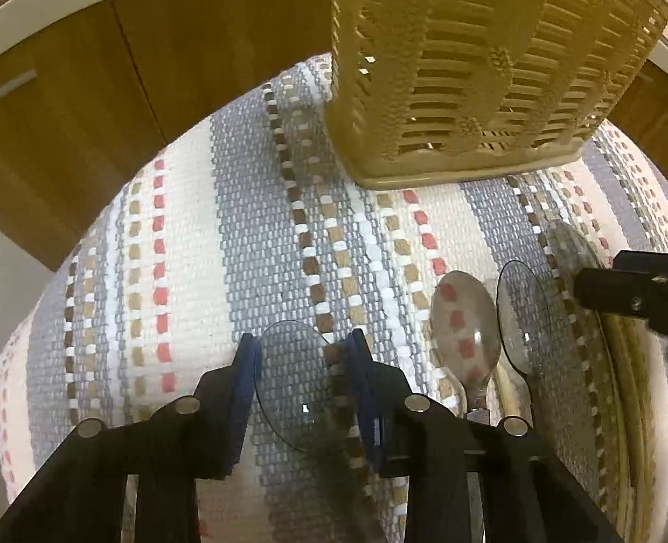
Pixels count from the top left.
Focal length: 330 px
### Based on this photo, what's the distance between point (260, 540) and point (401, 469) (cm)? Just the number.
8.1

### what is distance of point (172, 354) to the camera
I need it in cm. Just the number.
12.6

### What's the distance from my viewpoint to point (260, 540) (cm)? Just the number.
9.9

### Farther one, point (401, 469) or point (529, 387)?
point (529, 387)

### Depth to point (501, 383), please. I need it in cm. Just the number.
12.8

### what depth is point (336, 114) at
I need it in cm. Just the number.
16.4

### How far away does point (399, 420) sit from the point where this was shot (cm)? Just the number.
7.8

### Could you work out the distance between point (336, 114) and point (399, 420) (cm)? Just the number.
15.0

